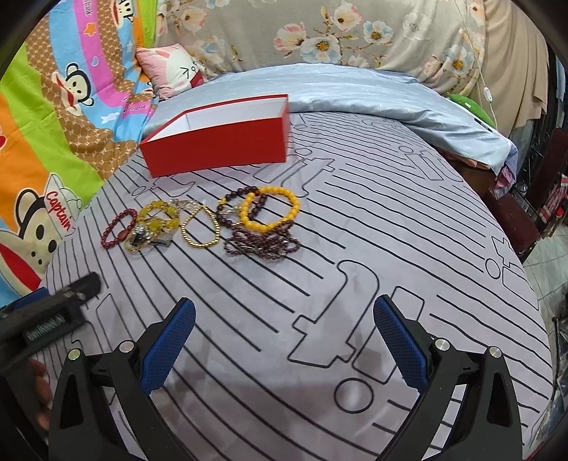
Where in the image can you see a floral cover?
(355, 32)

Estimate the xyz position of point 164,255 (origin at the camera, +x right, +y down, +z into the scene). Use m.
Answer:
(-0.122, 0.017, 0.199)

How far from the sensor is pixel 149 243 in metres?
0.209

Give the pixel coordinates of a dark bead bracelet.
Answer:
[234, 205]

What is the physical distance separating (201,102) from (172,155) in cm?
38.7

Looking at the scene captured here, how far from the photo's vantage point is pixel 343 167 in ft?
0.899

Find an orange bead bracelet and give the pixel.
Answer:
(269, 209)

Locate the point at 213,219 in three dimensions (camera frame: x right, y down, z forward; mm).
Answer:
(-76, -20, 223)

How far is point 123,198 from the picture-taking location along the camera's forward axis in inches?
11.07

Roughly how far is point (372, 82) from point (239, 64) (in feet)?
2.425

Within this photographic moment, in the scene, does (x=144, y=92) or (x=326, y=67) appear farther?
(x=326, y=67)

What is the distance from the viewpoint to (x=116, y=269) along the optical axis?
0.189 meters

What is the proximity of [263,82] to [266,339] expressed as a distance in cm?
85.6

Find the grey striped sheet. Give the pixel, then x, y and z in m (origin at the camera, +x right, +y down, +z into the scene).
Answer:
(408, 231), at (0.121, -0.008, 0.193)

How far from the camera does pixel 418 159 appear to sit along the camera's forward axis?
0.929ft

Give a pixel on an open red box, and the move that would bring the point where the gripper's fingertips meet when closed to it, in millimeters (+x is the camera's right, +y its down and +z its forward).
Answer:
(216, 136), offset (-92, -172, 131)

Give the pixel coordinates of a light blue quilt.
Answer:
[373, 92]

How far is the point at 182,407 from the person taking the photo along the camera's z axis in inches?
4.07

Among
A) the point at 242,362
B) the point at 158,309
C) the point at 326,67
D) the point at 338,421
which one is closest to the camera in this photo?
the point at 338,421

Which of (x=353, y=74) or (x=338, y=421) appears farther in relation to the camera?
(x=353, y=74)

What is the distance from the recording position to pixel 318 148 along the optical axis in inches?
12.48

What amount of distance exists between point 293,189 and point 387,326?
19.0cm

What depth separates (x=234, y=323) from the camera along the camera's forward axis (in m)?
0.149
